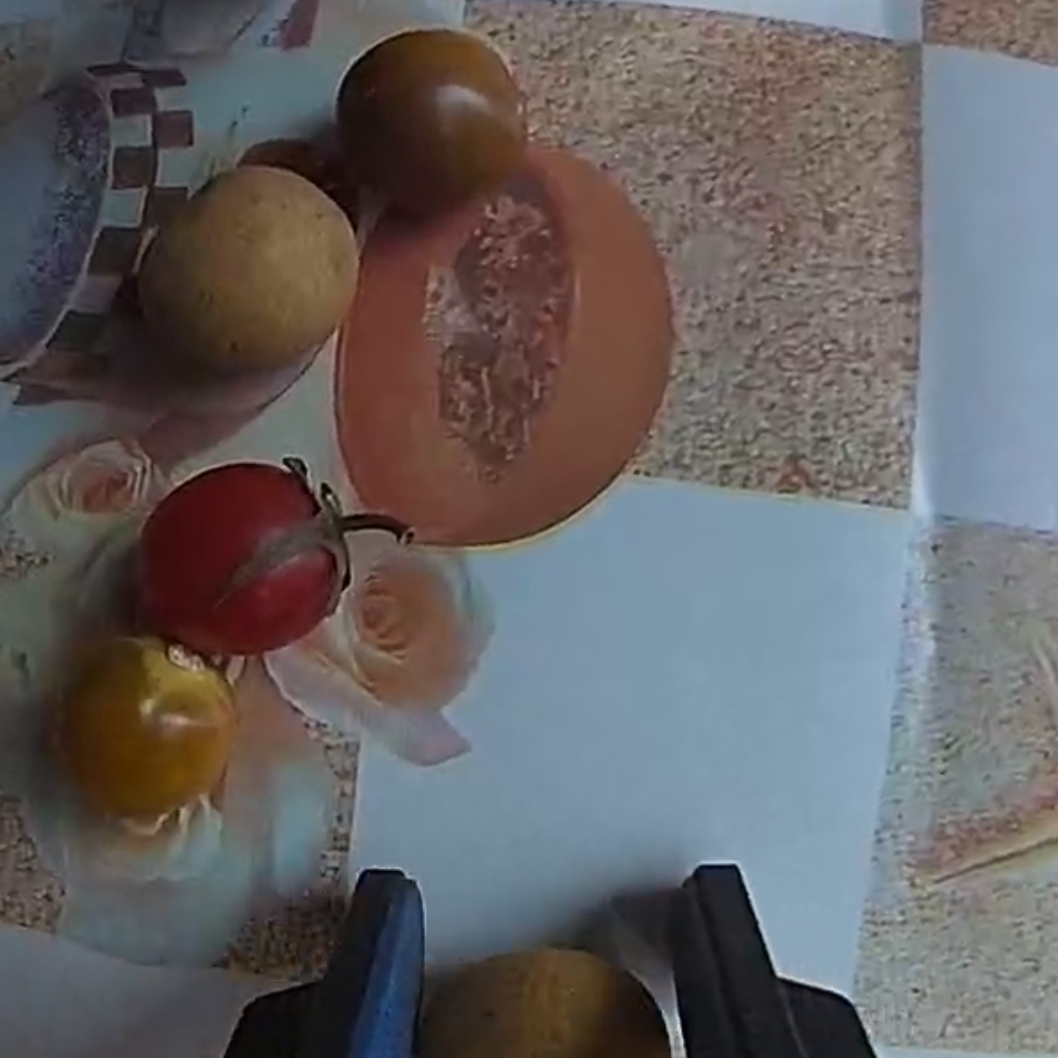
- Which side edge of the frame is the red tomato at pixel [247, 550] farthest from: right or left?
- right
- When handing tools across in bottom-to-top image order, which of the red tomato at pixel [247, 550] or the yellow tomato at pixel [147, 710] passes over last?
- the red tomato
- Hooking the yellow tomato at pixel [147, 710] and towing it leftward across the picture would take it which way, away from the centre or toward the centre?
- away from the centre
